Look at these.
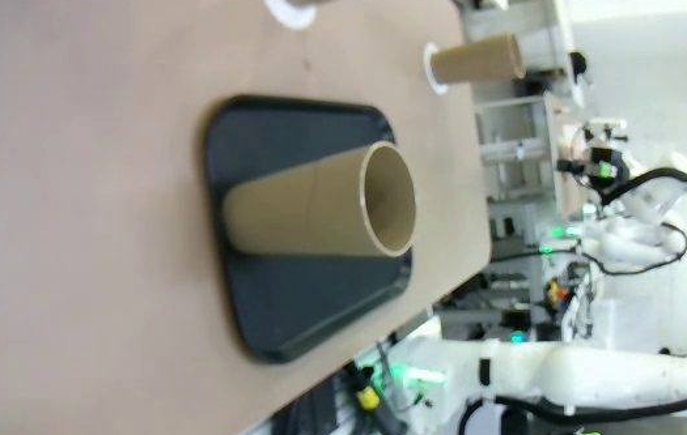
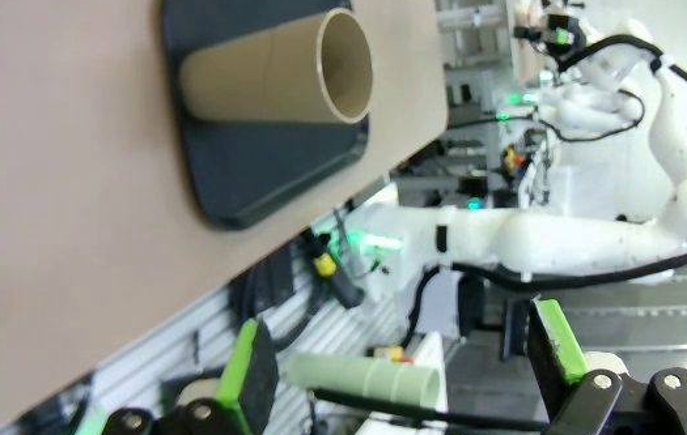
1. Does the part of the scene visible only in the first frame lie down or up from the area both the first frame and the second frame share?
up
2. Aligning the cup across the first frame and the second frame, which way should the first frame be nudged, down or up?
up
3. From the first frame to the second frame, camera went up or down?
down
